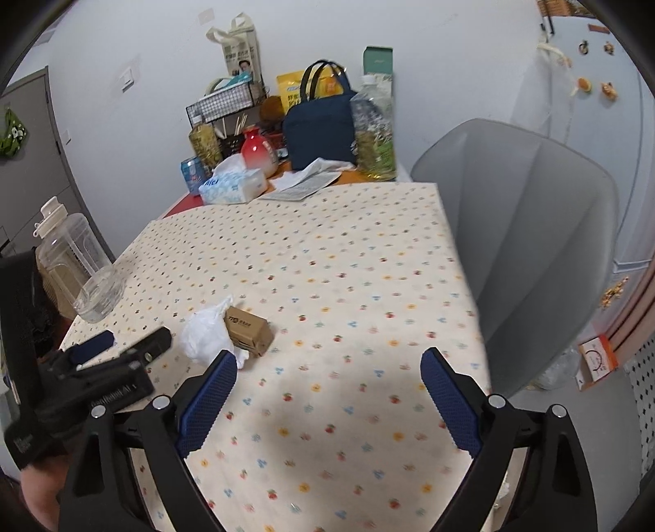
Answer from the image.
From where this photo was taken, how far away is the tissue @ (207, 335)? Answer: The tissue @ (207, 335) sits 8.4 inches from the camera.
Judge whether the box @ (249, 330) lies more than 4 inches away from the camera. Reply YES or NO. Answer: YES
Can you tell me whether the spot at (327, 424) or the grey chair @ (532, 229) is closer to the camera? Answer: The spot at (327, 424) and the grey chair @ (532, 229) differ in depth, and the closer of them is the spot at (327, 424).
